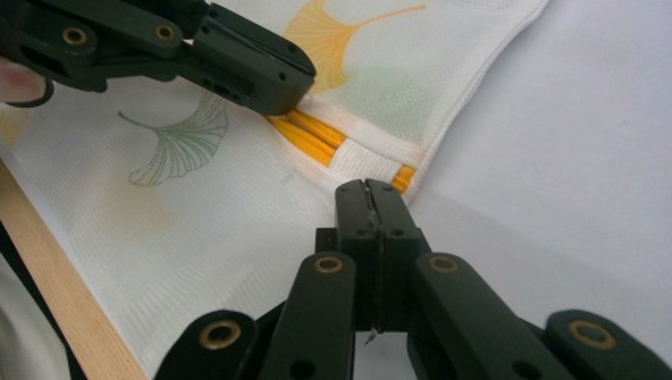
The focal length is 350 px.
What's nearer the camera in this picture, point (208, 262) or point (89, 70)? Point (89, 70).
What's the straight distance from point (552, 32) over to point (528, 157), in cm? 4.8 cm.
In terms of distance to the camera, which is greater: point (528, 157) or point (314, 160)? Point (314, 160).
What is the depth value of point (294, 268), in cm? 10.9 cm.
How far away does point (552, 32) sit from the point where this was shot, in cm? 11.6 cm.
